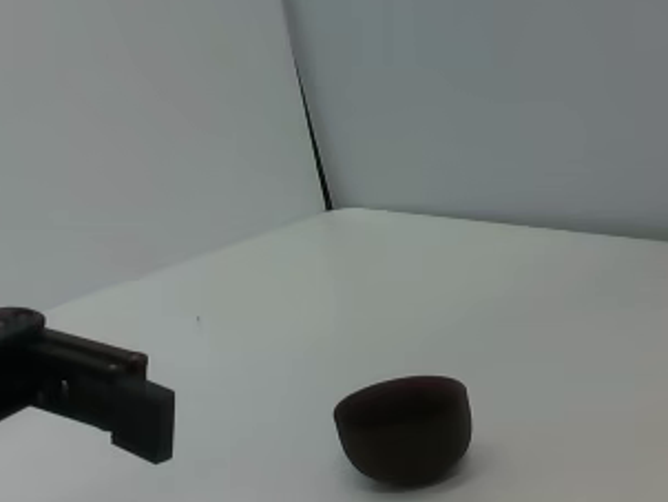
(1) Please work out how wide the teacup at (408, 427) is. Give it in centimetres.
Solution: 4.9
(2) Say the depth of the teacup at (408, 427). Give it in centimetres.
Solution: 48.5
